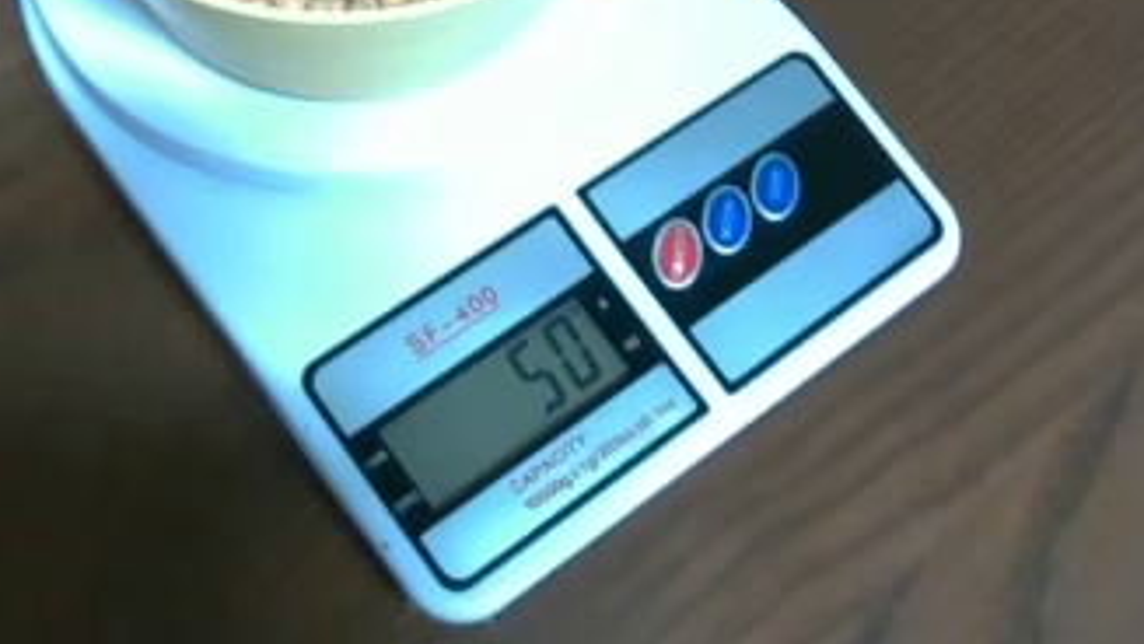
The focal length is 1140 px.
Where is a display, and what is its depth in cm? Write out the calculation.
Pixel: (551, 369)
Opposite edges: (408, 470), (603, 333)
Span in pixels = √((603 - 408)² + (470 - 333)²) = 238 px
Real span ≈ 5.1 cm
Depth = focal length × real span / span in pixels = 1140 × 5.1 / 238 = 24.4 cm
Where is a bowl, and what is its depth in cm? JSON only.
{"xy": [299, 50], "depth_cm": 21.3}
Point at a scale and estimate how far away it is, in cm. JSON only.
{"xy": [533, 264], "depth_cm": 24.5}
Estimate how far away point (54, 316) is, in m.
0.26
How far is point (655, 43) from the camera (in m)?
0.26
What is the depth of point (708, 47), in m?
0.26
